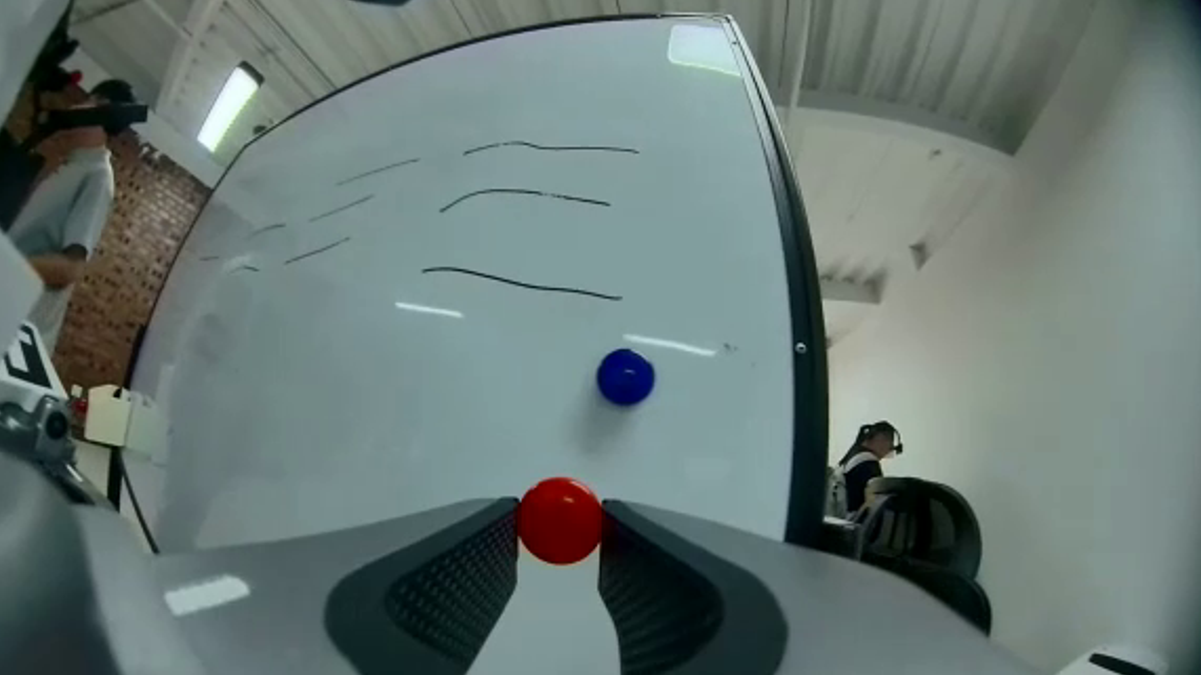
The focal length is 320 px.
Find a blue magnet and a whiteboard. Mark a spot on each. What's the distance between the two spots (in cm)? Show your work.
Blue magnet: pixel (625, 375), depth ≈ 15.4 cm
Whiteboard: pixel (409, 379), depth ≈ 18.4 cm
Offset in the image plane ≈ 12.5 cm
Depth offset = 18.4 - 15.4 = 3.0 cm
Straight-line distance = √(offset in the image plane² + depth offset²) = √(12.5² + 3.0²) = 12.9 cm
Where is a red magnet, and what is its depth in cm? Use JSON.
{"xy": [562, 524], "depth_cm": 9.7}
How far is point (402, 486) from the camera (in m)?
0.162
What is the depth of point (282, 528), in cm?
16.9
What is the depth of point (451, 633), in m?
0.064
